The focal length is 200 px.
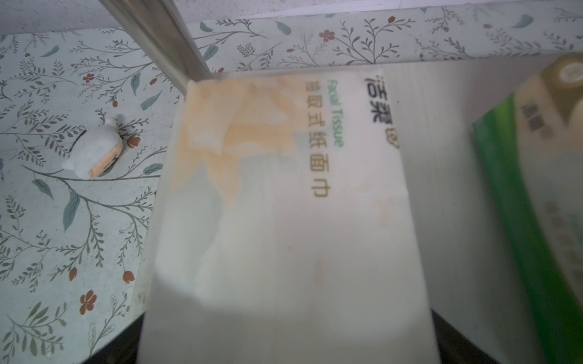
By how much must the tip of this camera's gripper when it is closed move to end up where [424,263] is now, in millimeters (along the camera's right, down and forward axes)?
(72, -8, 14)

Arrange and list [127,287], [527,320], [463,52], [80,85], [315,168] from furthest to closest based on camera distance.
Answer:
[80,85] > [463,52] > [127,287] > [527,320] > [315,168]

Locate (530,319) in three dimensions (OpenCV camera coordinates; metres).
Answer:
(0.116, 0.063, 0.098)

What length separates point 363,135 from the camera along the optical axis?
0.220 feet

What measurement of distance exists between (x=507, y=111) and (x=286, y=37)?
0.24 meters

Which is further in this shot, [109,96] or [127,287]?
[109,96]

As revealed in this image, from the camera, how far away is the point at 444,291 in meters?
0.10

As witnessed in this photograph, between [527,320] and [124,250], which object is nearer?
[527,320]

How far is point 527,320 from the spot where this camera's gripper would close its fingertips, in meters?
0.12

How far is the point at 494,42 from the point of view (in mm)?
227

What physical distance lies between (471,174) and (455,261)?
0.164 ft

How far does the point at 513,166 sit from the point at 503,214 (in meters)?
0.02

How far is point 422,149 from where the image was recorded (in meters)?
0.13

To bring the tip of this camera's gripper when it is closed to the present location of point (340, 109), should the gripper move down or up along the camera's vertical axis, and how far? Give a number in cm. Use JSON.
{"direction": "up", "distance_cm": 7.3}

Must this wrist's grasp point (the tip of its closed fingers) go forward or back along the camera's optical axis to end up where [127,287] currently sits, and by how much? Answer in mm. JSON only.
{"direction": "forward", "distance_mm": 89}

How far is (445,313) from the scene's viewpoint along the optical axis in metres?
0.10

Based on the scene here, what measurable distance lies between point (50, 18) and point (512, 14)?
62.7cm

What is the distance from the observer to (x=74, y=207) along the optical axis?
21.4 centimetres

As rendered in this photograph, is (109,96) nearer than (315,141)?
No

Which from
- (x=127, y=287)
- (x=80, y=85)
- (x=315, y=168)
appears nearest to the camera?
(x=315, y=168)

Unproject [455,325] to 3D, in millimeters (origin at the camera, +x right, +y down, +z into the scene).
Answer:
(82, 68, 100)

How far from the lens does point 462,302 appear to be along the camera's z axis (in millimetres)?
103

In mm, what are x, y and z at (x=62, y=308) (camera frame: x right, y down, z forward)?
(-205, 110, 184)

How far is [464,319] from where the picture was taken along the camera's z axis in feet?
0.33

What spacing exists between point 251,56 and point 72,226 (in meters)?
0.26

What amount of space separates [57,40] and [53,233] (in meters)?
0.28

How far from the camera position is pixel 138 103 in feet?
0.82
